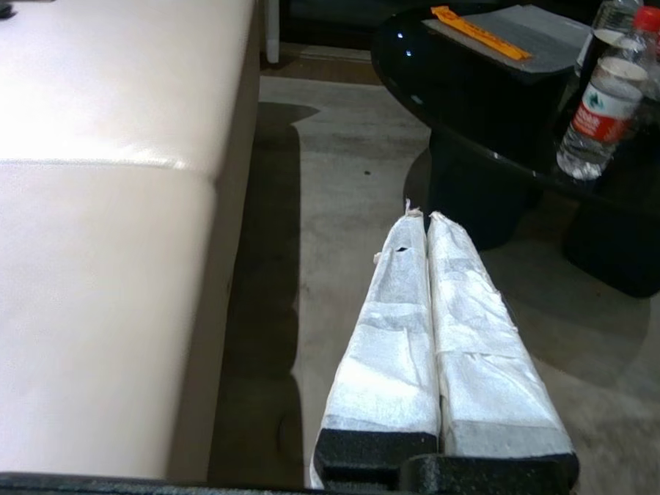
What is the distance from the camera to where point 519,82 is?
84.9 centimetres

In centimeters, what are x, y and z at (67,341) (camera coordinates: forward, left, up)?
(38.4, 20.0, -7.2)

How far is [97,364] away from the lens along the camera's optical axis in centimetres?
37.2

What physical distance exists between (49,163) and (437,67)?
635 millimetres

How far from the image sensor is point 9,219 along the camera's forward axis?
18.76 inches

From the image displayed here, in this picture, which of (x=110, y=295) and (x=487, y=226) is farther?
(x=487, y=226)

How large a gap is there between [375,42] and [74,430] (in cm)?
81.1

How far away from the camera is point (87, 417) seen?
34.2 centimetres

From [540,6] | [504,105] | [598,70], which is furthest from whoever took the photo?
[540,6]

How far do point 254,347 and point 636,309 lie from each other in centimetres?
85.6

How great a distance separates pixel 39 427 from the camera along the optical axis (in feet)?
1.10

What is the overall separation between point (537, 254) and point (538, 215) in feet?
0.54

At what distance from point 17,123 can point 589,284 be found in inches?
44.00

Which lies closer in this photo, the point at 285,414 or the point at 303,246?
the point at 285,414

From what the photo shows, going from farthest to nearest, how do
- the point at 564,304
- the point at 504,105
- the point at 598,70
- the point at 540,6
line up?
1. the point at 540,6
2. the point at 564,304
3. the point at 504,105
4. the point at 598,70

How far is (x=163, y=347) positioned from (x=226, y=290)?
32.5 cm

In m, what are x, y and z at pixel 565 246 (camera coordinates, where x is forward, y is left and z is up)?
(1.125, -0.586, 0.003)

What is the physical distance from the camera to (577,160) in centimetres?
59.2

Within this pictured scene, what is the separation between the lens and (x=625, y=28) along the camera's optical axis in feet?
2.63

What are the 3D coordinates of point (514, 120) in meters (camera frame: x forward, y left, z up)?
(0.726, -0.293, 0.201)

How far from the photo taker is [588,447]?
776 millimetres

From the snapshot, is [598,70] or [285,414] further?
[285,414]

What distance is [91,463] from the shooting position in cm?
32.0
